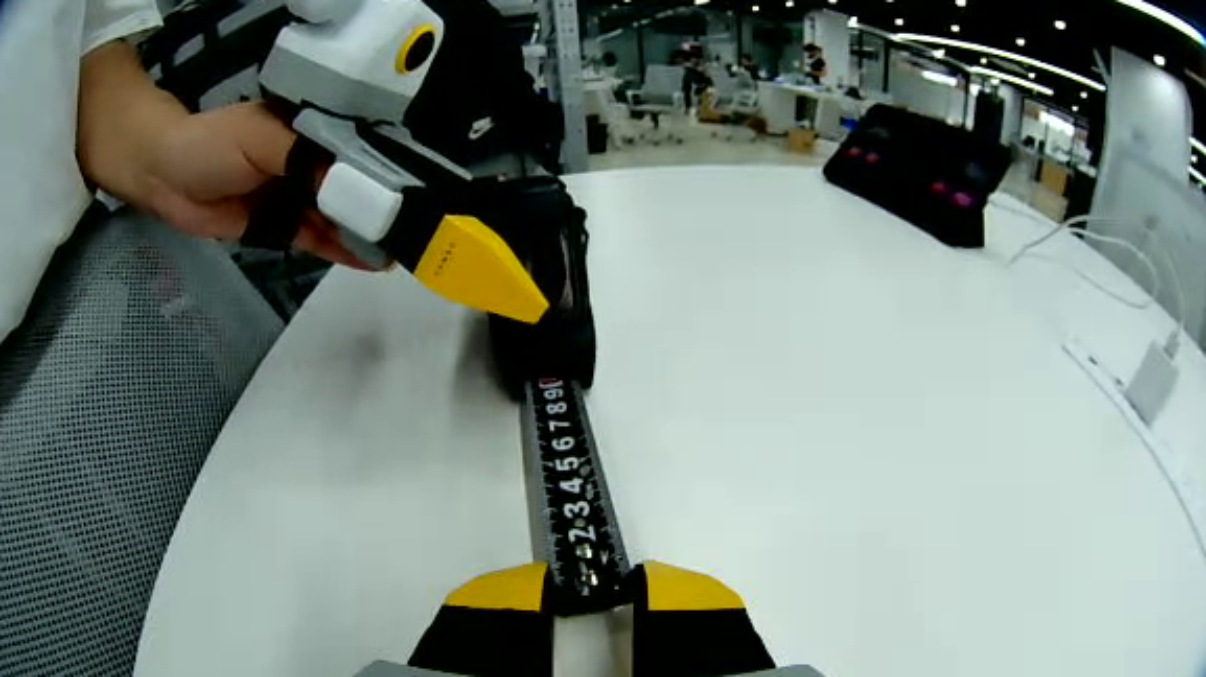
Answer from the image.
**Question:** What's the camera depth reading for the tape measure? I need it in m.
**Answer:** 0.118

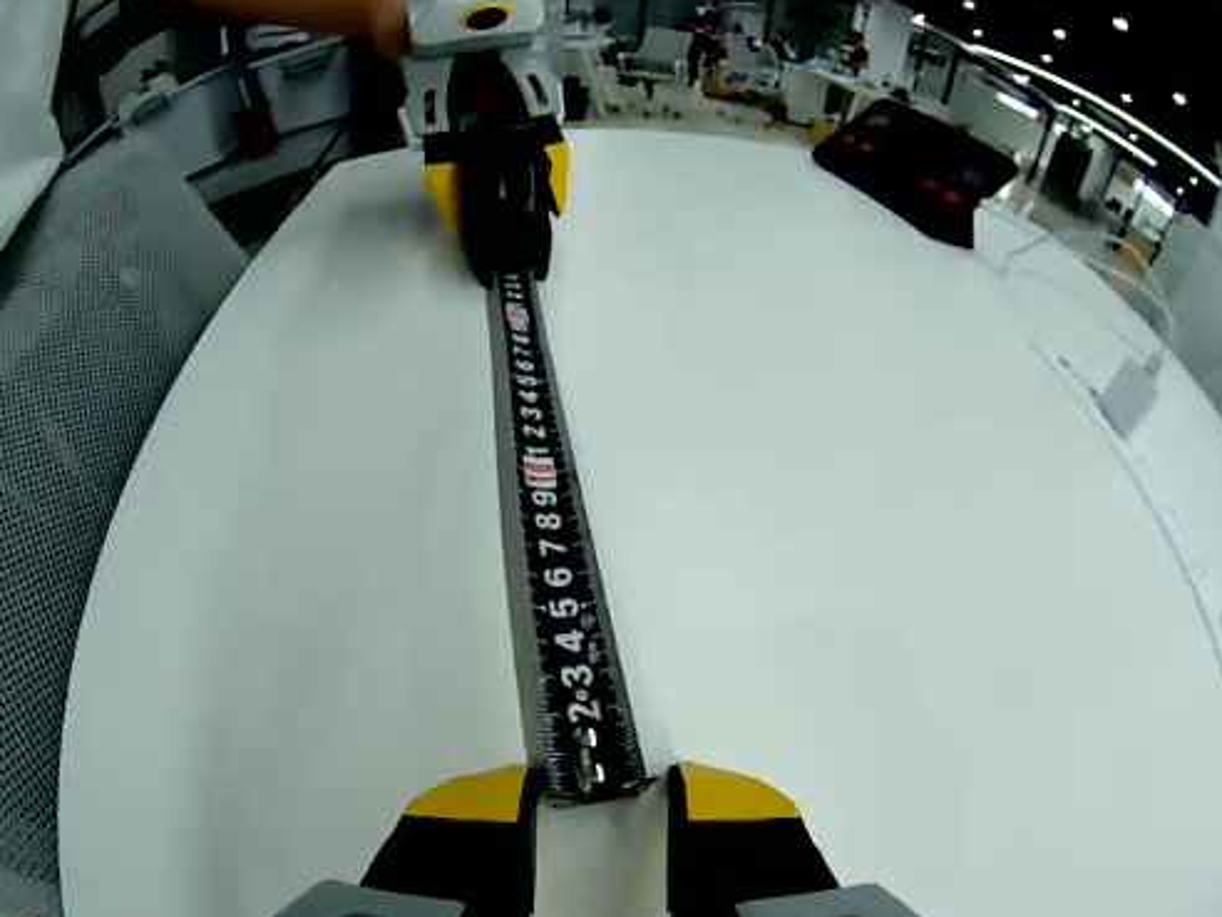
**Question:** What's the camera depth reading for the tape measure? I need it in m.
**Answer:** 0.135

